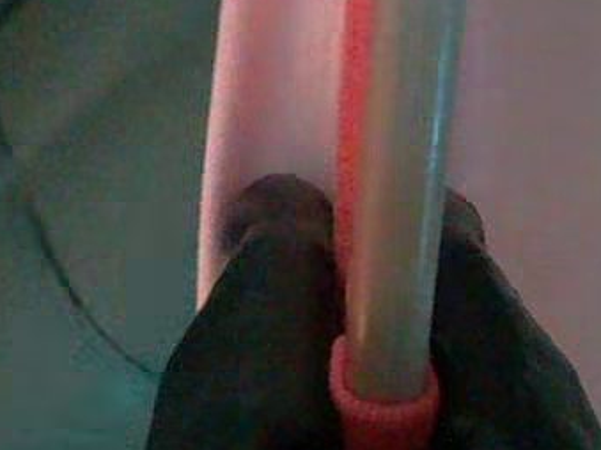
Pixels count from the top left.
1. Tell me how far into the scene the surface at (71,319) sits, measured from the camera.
471 millimetres.
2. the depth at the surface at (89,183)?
510 millimetres.
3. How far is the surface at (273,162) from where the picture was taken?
99 millimetres.
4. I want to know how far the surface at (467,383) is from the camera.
60 millimetres.
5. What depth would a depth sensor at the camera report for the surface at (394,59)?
54 millimetres.
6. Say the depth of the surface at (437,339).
64 millimetres.
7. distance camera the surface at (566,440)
56 millimetres.
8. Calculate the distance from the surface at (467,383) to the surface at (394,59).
27 millimetres.
